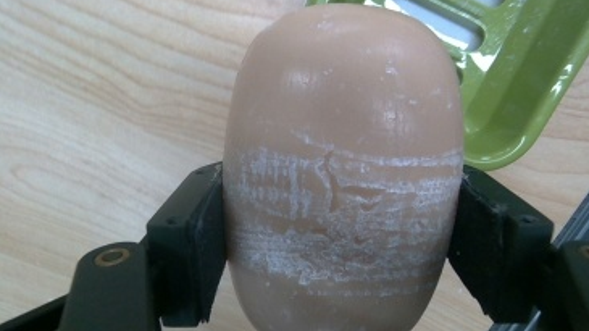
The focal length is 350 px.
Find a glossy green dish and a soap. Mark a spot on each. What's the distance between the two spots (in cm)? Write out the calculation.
Glossy green dish: at (534, 28), depth ≈ 13.7 cm
Soap: at (341, 178), depth ≈ 7.0 cm
Gap in the image plane ≈ 10.0 cm
Depth gap = 13.7 − 7.0 = 6.7 cm
Total distance = √(gap in the image plane² + depth gap²) = √(10.0² + 6.7²) = 12.0 cm
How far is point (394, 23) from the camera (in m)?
0.071
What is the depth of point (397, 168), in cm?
7.0
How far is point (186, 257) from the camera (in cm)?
6.7
